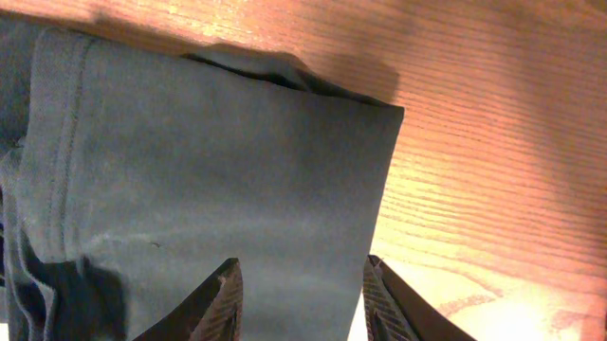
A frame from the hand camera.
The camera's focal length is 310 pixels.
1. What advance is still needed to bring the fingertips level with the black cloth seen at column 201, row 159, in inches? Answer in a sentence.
Along where the gripper points, the separation between its tips and the black cloth seen at column 201, row 159 is 3.8in.
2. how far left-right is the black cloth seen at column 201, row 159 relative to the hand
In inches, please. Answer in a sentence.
Centering the tool tip on the black cloth seen at column 201, row 159 calls for a sideways translation of 2.4in to the left.
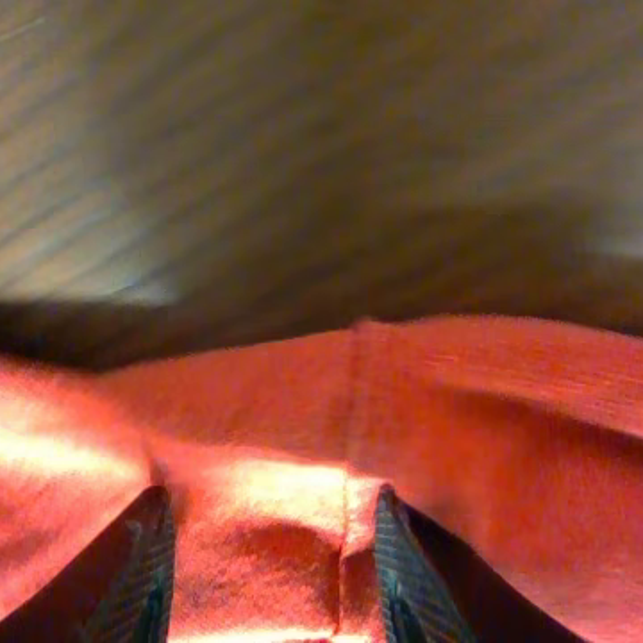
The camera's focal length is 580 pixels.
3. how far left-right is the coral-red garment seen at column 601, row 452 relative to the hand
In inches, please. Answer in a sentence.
Centering the tool tip on the coral-red garment calls for a sideways translation of 2.0in to the right.
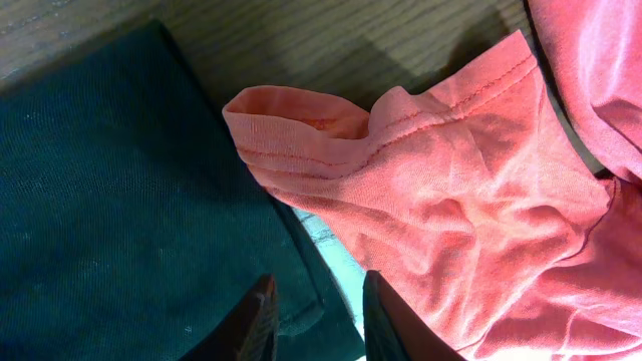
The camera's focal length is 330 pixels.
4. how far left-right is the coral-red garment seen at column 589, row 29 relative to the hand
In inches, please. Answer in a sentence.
Centering the tool tip on the coral-red garment seen at column 589, row 29 calls for a sideways translation of 4.8in to the right.
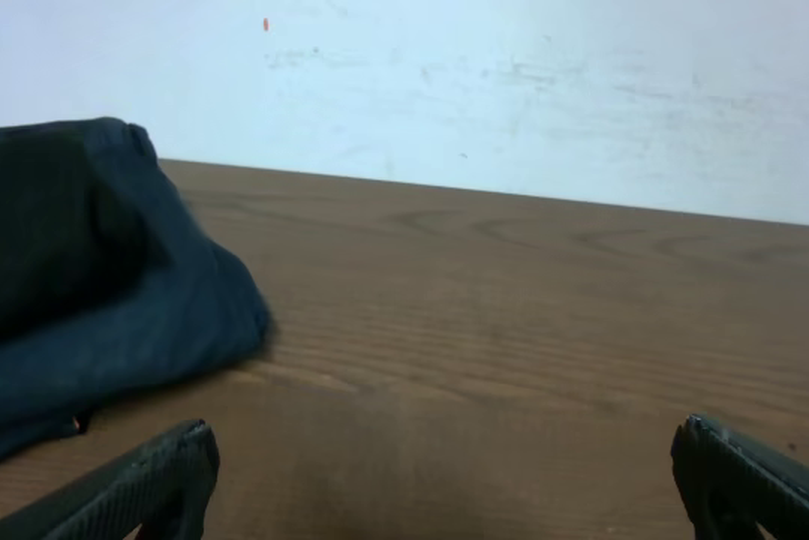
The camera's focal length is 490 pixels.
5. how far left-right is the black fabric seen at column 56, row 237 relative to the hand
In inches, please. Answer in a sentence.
Centering the tool tip on the black fabric seen at column 56, row 237 calls for a sideways translation of 7.2in to the left.
